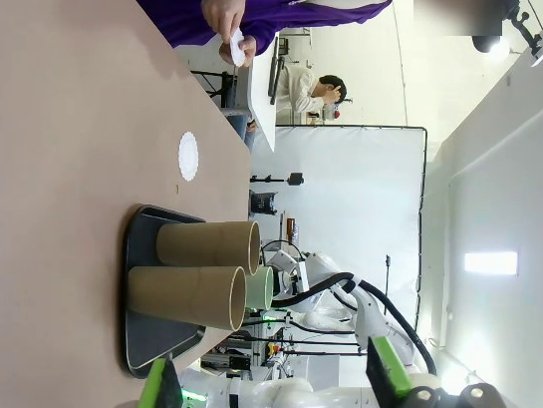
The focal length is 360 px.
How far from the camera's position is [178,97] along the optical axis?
637 millimetres

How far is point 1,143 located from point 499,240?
382.2 centimetres

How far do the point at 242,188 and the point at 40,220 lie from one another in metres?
0.89

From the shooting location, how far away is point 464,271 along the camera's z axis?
12.494ft

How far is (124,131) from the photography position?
458 mm

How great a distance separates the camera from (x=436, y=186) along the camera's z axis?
4171 mm

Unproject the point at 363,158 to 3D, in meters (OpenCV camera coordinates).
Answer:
(0.889, -0.450, 3.422)

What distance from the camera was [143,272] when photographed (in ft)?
1.51

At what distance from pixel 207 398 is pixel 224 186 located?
1.929 ft

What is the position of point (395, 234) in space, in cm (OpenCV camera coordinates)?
(121.1, 29.7, 339.6)

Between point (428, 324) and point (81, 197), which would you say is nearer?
point (81, 197)

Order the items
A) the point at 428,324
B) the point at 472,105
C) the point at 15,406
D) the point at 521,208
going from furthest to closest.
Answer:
the point at 428,324 → the point at 472,105 → the point at 521,208 → the point at 15,406

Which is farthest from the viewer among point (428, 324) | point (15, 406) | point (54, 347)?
point (428, 324)

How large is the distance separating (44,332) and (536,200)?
333.4 cm

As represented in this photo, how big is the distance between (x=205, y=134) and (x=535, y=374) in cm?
307.1

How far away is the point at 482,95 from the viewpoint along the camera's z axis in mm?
3700

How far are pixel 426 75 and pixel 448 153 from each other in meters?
1.01

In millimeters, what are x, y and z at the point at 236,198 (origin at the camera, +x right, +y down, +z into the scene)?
(-107, -19, 1104)

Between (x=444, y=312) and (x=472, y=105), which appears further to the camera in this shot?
(x=444, y=312)

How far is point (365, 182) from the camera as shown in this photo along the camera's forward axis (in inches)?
134.47

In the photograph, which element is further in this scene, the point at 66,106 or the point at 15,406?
the point at 66,106

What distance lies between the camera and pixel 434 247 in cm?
420.8

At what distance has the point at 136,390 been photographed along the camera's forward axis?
478 mm
